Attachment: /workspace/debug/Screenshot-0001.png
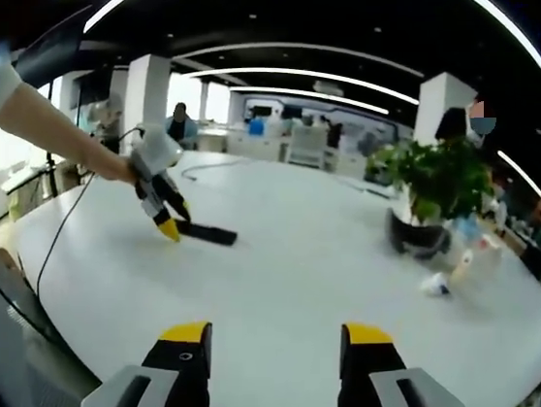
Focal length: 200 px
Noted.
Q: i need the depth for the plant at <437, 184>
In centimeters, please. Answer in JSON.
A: {"result_cm": 35.0}
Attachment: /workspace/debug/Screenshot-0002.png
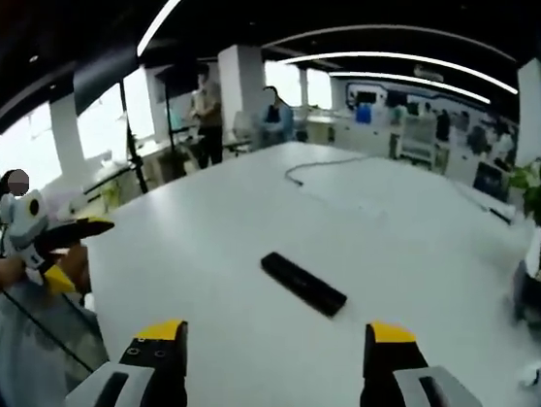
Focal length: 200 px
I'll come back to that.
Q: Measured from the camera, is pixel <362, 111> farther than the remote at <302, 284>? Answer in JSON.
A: {"result": true}
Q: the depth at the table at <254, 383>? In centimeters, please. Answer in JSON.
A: {"result_cm": 15.5}
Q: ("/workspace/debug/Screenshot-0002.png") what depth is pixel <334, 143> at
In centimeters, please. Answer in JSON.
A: {"result_cm": 266.1}
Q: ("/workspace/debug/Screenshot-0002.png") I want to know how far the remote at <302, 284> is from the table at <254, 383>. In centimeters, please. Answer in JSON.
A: {"result_cm": 15.1}
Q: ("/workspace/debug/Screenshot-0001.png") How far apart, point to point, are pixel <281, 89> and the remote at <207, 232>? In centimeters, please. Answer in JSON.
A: {"result_cm": 508.0}
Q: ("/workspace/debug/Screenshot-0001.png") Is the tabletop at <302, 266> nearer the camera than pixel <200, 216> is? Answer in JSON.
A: {"result": true}
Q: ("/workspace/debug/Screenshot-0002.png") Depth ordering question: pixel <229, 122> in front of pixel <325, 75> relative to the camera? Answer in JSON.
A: {"result": true}
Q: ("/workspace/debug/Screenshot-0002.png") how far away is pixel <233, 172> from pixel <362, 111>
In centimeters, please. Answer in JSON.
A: {"result_cm": 291.1}
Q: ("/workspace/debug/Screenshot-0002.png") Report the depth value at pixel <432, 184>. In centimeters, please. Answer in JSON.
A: {"result_cm": 60.0}
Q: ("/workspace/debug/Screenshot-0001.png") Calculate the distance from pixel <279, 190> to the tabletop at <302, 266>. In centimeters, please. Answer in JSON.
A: {"result_cm": 37.5}
